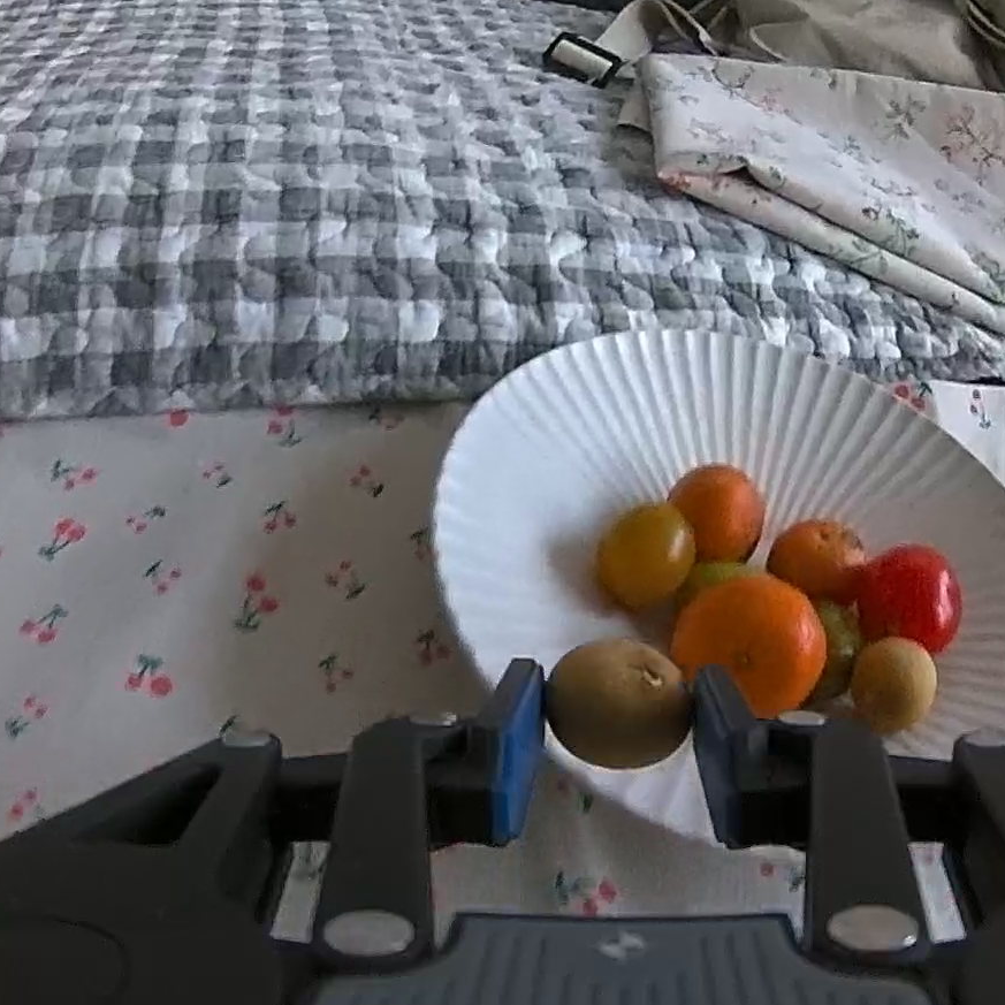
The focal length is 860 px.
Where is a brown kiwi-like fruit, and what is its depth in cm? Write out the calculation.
Pixel: (618, 701)
Edges: (619, 639), (619, 769)
Size in the image = 769 − 639 = 130 px
Real size ≈ 2.2 cm
Distance from the camera = focal length × real size ÷ size in the image = 860 × 2.2 ÷ 130 = 14.6 cm
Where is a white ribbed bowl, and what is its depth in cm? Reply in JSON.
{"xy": [584, 408], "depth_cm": 29.9}
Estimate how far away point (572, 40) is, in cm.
51.7
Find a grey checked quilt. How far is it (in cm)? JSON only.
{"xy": [169, 190], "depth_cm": 29.1}
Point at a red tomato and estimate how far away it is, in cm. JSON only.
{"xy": [911, 595], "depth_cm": 25.3}
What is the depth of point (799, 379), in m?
0.335
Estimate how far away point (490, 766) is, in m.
0.101
